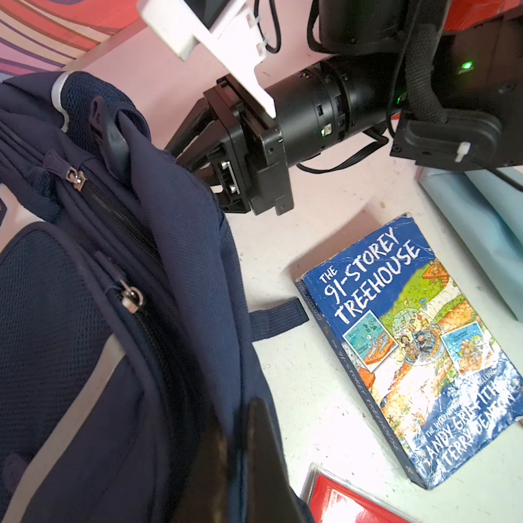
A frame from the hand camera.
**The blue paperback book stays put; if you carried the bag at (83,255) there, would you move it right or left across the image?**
Right

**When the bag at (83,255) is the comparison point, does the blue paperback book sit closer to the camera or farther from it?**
Farther

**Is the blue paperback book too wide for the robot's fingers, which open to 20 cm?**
No

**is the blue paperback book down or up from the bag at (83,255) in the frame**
Down

